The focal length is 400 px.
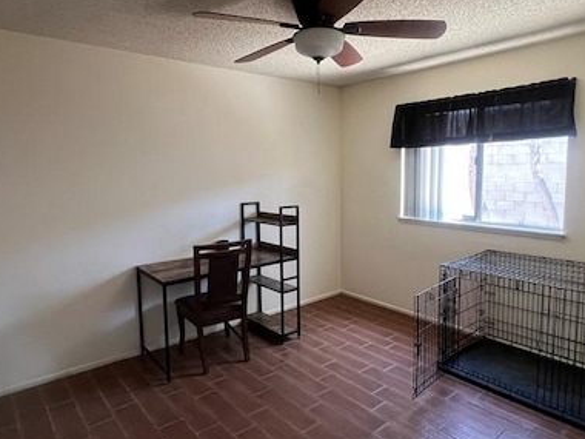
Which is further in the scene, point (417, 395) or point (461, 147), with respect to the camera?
point (461, 147)

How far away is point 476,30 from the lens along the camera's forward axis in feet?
9.00

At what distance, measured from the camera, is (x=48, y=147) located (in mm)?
2952

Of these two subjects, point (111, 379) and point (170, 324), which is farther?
point (170, 324)

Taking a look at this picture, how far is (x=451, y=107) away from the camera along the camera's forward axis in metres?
3.54

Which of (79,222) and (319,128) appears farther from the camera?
(319,128)

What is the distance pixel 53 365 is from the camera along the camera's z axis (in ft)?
10.1

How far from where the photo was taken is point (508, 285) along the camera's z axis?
3207 mm

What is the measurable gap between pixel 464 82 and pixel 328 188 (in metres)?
1.85

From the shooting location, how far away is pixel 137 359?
3391 mm

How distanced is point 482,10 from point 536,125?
1081mm

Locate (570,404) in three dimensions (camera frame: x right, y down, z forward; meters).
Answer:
(1.79, 1.18, 2.53)

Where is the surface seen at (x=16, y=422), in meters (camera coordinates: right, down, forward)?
(-1.71, 1.26, 2.60)

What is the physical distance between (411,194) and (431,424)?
2316 millimetres

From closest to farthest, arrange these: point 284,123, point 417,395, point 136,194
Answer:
point 417,395
point 136,194
point 284,123

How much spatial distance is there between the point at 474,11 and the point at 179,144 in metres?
2.47

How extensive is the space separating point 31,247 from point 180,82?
1.73 m

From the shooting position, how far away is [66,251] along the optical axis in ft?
10.1

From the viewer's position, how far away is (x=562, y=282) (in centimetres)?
279

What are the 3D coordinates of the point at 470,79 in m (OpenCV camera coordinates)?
(1.57, -1.23, 3.44)

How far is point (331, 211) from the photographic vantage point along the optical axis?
15.6 feet

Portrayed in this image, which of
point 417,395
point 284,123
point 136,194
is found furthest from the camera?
point 284,123

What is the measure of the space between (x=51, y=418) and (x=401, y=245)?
3220mm
